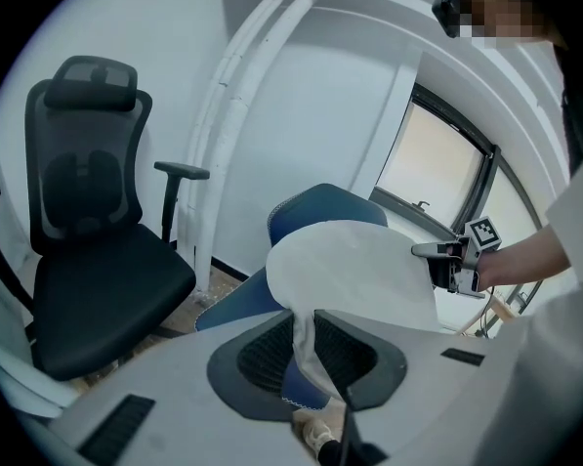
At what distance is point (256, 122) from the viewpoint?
657mm

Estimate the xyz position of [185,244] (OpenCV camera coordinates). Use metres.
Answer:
(-0.584, 0.061, 0.718)

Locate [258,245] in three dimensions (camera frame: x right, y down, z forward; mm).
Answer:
(-199, 75, 872)

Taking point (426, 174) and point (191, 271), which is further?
point (426, 174)

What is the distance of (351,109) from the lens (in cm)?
53.9

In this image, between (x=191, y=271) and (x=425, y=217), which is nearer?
(x=191, y=271)

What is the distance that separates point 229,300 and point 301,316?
0.36 meters

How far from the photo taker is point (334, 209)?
1.633ft

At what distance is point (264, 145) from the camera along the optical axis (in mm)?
686

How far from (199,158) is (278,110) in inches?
17.30

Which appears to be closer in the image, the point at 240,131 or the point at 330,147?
the point at 330,147

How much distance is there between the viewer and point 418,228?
0.85 metres

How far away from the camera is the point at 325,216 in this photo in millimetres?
501

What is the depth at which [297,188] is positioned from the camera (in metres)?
0.71

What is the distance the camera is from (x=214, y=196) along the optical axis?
0.60 meters

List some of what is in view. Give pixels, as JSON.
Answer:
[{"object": "white cushion", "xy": [352, 273]}]

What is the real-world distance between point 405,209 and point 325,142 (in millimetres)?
686

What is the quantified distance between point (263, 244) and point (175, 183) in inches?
22.06
